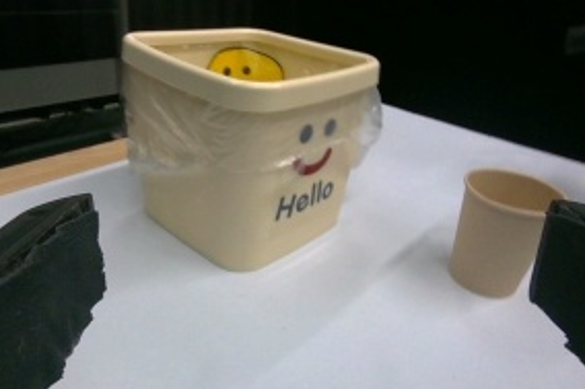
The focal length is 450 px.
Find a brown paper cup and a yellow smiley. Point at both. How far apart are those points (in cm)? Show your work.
Brown paper cup: pixel (478, 262), depth ≈ 33.3 cm
Yellow smiley: pixel (246, 64), depth ≈ 44.0 cm
Difference across the image ≈ 25.4 cm
Depth difference = 44.0 - 33.3 = 10.7 cm
Distance = sqrt(difference across the image^2 + depth difference^2) = sqrt(25.4^2 + 10.7^2) = 27.6 cm
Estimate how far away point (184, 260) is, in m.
0.35
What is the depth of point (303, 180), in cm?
33.4
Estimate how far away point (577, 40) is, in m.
0.44
